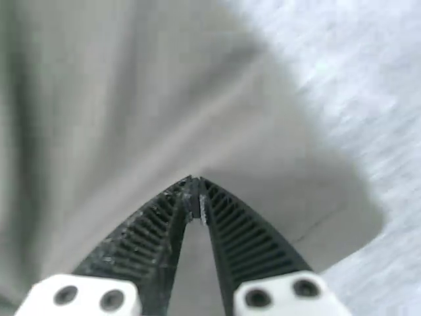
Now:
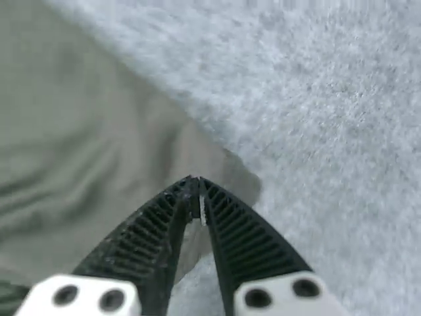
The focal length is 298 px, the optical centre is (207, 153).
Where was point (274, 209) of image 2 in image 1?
[393, 234]
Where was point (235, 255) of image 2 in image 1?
on the gripper
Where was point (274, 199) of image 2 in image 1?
[396, 223]
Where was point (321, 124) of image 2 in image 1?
out of view
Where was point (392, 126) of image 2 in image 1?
out of view
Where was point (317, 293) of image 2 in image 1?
on the gripper
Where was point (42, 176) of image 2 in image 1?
[148, 150]
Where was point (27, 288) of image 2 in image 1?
hidden
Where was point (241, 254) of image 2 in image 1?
on the gripper
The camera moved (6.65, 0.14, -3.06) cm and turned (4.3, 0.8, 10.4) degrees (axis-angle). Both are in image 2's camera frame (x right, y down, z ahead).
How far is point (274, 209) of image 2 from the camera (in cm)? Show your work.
In image 1: (393, 234)
Lens distortion: small
With the camera's turn undone = (393, 234) rotated by (-4.3, -0.8, -10.4) degrees = (404, 222)
Shift in x = 404 − 274 = 130 px
Pixels from centre = 404 − 207 = 197 px
Depth = (focal length × move right − pixels from centre × move ahead) / shift = (298 × 6.65 − 197 × (-3.06)) / 130 = (1981.7 − (-602.82)) / 130 = 2584.52 / 130 = 19.9 cm
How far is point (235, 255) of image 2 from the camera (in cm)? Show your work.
In image 1: it moves with the camera, so can't triangulate
Depth by eye ≈ 9.0 cm
